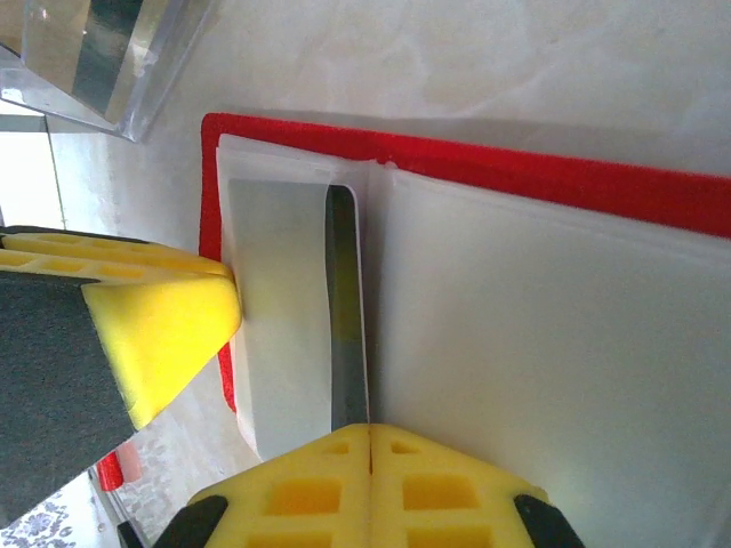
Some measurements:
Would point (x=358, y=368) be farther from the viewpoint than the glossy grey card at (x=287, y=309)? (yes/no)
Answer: No.
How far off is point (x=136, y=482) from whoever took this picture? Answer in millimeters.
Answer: 365 millimeters.
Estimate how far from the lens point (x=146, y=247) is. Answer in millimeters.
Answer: 142 millimeters.
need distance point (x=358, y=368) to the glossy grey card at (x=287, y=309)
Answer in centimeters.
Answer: 3.5 centimeters.
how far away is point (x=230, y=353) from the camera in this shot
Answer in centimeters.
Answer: 15.9 centimeters.
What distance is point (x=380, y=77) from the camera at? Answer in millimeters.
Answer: 86 millimeters.
